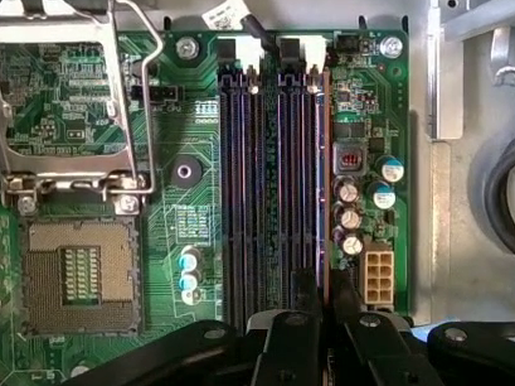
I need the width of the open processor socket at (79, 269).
40 millimeters.
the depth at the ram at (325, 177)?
170 millimeters.
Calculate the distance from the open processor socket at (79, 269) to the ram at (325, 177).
94 millimeters.
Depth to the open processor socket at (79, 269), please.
177 millimeters.
